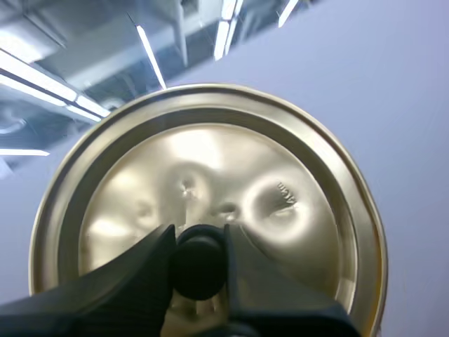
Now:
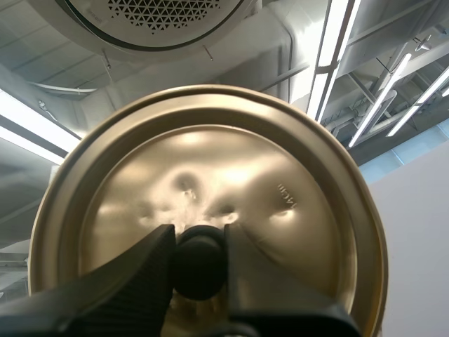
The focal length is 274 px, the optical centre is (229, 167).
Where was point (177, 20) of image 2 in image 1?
out of view
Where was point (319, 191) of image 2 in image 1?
moved
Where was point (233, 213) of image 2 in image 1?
moved
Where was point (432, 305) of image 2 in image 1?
hidden
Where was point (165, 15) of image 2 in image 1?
out of view
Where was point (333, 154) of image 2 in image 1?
moved
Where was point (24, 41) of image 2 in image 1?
out of view
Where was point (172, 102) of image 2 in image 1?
moved
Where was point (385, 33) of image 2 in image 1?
out of view
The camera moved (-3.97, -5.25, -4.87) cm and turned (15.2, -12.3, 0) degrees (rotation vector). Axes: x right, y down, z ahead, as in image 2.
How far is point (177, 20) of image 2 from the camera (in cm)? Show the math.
Match in image 1: out of view, so can't triangulate
Estimated depth ≈ 73.3 cm
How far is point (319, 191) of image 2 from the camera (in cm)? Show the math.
Match in image 1: it moved, so can't triangulate
Estimated depth ≈ 13.8 cm
